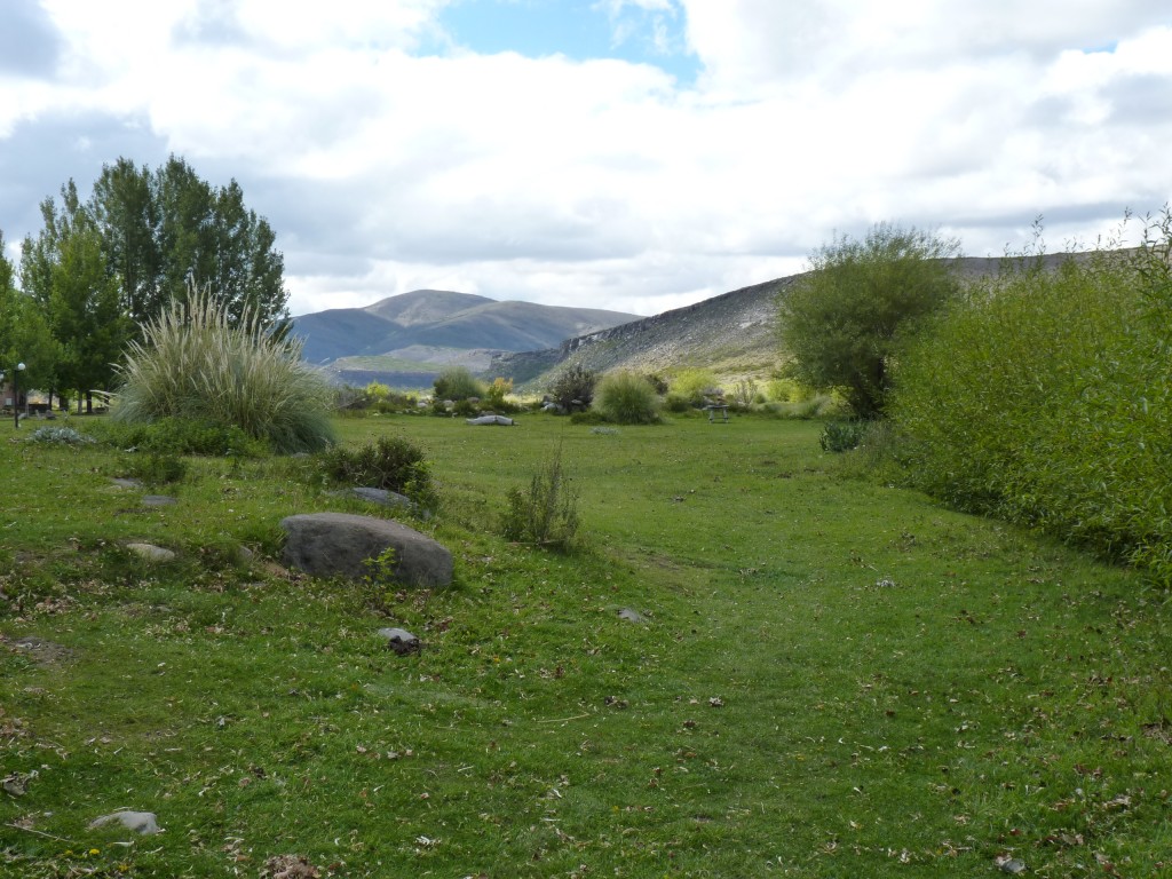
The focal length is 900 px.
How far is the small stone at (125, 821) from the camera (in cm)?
492.2
